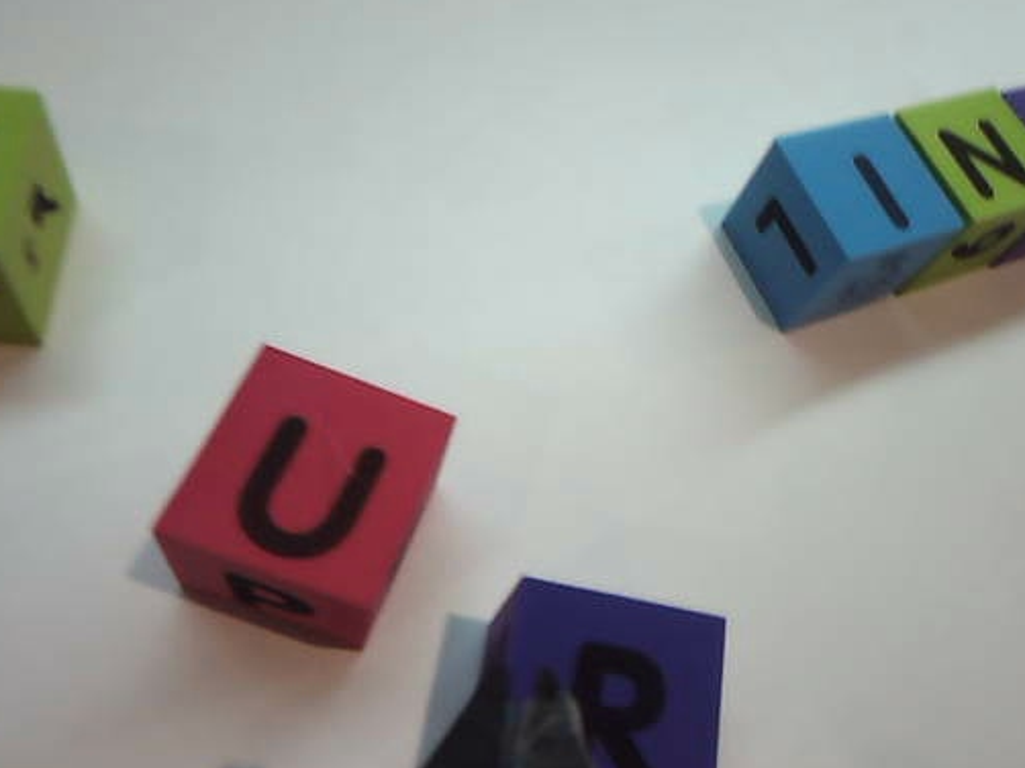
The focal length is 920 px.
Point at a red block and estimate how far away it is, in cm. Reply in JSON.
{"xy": [286, 525], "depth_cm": 20.7}
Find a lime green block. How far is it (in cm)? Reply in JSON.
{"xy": [5, 186], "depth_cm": 22.9}
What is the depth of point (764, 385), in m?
0.32
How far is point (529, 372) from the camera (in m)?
0.30
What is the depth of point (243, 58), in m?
0.33
